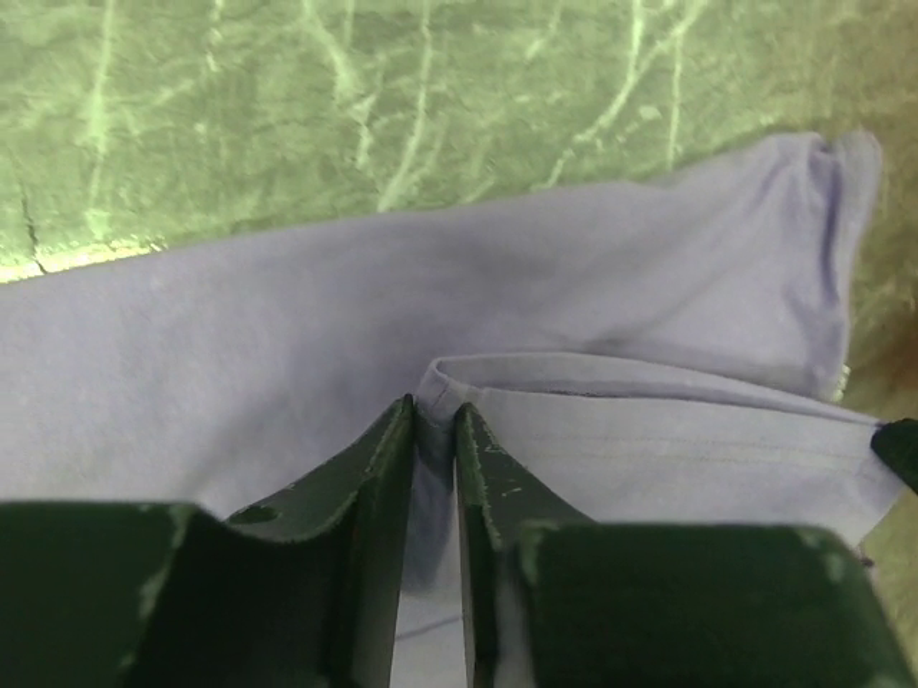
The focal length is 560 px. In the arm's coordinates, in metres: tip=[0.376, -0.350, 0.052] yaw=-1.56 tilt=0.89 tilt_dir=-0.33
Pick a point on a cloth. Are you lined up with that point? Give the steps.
Cloth: at (657, 316)
Where the gripper would land if lowered straight down: (405, 399)
Error right in the picture ≈ 0.092 m
Error up in the picture ≈ 0.027 m
Picture right, in the arm's axes = (cos(yaw), sin(yaw)) = (cos(-1.56), sin(-1.56)) = (0.011, -1.000)
Picture up, in the arm's axes = (-sin(yaw), cos(yaw)) = (1.000, 0.011)
Move = error right × picture right + error up × picture up = 0.092 × (0.011, -1.000) + 0.027 × (1.000, 0.011) = (0.028, -0.092) m
Target = tip + move = (0.376, -0.350) + (0.028, -0.092) = (0.404, -0.442) m
Length of the move = √(0.028² + (-0.092)²) = 0.096 m
Lined up (within 0.02 m)? 0.096 ≥ 0.02, so no
